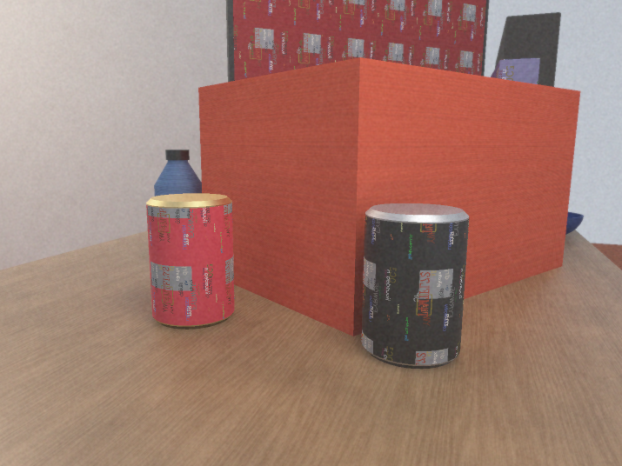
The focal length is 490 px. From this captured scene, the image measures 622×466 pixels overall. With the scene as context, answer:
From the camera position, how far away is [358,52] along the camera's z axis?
2.965ft

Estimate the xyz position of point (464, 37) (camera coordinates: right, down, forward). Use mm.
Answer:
(316, -402, 1015)

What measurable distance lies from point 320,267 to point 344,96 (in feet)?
0.475

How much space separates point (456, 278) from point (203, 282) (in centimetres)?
20.3

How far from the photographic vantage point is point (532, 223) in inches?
22.67

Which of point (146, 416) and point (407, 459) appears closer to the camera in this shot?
point (407, 459)

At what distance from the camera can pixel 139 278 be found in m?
0.567

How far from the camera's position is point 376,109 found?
38.4cm

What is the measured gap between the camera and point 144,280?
56.1 cm

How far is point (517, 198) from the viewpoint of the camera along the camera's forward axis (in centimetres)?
54.4

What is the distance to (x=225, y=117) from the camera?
0.521 m

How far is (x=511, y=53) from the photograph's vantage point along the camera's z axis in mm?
1395

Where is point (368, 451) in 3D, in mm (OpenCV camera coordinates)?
(30, 114, 254)

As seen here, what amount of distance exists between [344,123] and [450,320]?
168 mm

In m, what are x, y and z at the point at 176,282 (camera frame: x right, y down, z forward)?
(-0.113, 0.041, 0.403)

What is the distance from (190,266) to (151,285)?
0.157 feet

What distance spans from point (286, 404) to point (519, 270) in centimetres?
38.1

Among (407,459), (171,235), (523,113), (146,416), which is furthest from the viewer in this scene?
(523,113)

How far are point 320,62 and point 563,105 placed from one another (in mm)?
430

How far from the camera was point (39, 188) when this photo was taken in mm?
2429

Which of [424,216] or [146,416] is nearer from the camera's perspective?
[146,416]

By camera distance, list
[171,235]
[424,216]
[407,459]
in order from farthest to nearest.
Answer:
[171,235] → [424,216] → [407,459]

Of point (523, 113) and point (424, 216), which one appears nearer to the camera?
point (424, 216)
